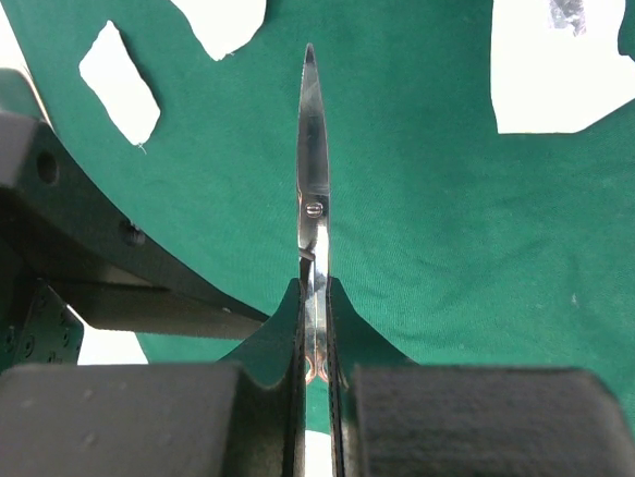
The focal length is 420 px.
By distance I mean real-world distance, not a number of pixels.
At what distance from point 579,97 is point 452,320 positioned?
127mm

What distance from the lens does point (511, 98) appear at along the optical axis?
0.18m

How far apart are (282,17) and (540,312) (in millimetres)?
201

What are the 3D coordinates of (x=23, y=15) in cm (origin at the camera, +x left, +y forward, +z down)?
(24.8, 35.2, -18.8)

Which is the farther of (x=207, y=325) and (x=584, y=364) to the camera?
(x=584, y=364)

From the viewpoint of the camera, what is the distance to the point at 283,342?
9.0 cm

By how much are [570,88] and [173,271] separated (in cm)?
16.4

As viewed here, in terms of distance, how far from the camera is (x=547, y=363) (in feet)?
0.70

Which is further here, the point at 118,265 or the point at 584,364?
the point at 584,364

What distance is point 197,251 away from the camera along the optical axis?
339mm

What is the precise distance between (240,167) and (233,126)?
26mm

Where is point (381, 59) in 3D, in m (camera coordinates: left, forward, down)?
(-0.031, 0.202, -0.087)

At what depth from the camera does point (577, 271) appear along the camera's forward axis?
0.19m

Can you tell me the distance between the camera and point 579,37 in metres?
0.15

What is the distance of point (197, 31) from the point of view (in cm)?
25.2

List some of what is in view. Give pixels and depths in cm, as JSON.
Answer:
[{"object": "scissors", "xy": [314, 180], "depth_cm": 12.0}]

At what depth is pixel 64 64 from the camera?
345mm
